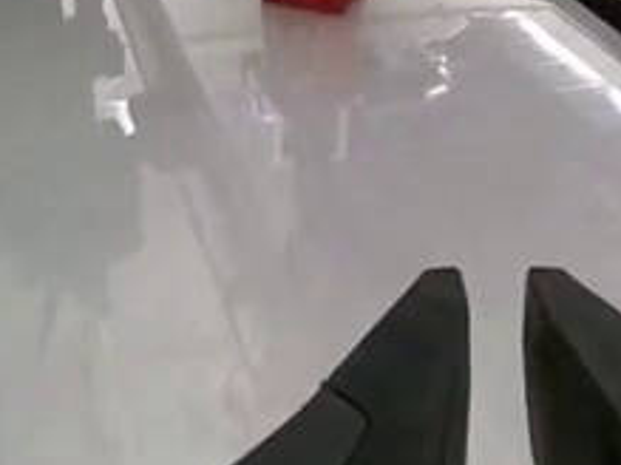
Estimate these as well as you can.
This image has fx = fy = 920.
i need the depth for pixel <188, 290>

32.9 cm.

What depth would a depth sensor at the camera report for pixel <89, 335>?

31.0 cm.

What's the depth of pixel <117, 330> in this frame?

31.1 cm.

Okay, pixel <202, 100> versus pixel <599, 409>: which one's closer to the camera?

Pixel <599, 409>.

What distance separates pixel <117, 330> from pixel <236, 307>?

4.0 cm.

